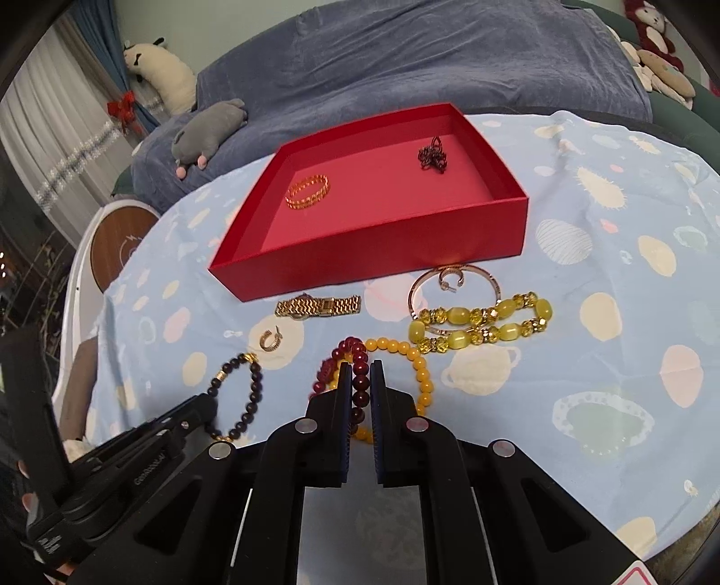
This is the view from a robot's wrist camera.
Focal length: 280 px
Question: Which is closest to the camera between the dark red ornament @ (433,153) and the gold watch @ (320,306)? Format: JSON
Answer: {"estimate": "gold watch"}

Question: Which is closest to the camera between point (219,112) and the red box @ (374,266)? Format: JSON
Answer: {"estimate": "red box @ (374,266)"}

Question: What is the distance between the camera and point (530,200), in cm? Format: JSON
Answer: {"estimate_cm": 20.5}

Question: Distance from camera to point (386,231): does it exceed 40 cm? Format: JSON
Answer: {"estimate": false}

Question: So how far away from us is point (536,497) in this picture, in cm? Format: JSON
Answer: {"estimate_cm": 4.5}

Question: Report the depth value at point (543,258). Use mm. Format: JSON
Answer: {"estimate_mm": 168}

